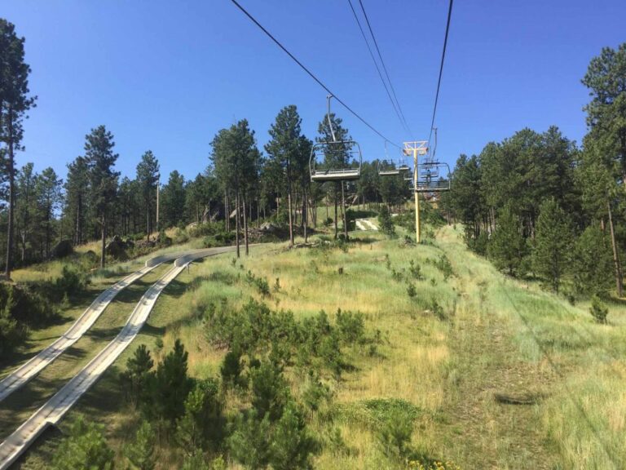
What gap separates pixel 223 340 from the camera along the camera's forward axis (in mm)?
15391

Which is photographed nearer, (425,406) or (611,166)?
(425,406)

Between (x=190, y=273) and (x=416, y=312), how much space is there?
18122 mm

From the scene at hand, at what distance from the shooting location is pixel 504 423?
8773 millimetres

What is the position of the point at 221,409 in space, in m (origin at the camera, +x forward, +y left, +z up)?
(9.53, 2.37, -4.50)

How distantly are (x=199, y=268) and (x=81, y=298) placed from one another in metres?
10.8

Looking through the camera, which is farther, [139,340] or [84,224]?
[84,224]

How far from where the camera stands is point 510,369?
1245 centimetres

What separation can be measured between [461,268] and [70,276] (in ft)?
104

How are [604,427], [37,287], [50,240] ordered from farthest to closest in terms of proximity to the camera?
[50,240]
[37,287]
[604,427]

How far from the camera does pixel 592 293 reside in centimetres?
2978

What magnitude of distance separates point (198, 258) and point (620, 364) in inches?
1321

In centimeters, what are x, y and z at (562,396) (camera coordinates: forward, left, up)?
(945, -638, -415)

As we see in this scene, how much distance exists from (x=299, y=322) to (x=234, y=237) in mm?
41844

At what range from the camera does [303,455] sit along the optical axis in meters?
5.82

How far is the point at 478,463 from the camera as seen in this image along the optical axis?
713 centimetres

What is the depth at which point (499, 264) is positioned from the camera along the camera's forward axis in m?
38.0

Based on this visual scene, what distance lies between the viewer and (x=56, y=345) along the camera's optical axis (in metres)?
15.0

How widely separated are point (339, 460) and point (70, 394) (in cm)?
855

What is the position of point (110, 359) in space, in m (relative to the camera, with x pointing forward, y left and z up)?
(13.75, 7.55, -4.63)

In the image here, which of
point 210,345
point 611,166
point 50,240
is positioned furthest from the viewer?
point 50,240

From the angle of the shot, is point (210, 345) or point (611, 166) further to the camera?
point (611, 166)

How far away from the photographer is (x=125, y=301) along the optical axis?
21.2 metres
